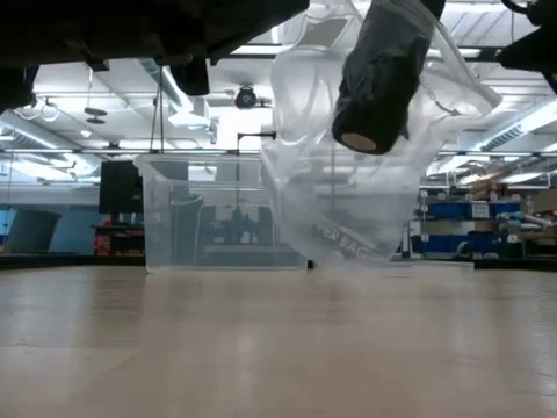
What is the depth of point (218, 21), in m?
0.219
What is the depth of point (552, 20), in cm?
20.2
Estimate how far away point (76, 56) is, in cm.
22.9
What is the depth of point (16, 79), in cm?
26.4
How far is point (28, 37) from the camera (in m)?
0.212
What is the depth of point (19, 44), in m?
0.214
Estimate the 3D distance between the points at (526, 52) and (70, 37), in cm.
27.2
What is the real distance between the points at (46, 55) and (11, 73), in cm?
6.1
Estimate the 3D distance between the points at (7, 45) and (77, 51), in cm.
3.5
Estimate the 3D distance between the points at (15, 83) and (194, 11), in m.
0.144
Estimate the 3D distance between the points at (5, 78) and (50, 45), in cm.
7.0
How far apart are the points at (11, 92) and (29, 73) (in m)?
0.023
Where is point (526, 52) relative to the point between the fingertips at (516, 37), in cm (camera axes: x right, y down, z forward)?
1.5, 0.3, 1.5
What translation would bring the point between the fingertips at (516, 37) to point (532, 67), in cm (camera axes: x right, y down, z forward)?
2.2, 1.0, 2.0
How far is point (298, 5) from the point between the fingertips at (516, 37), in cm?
13.5
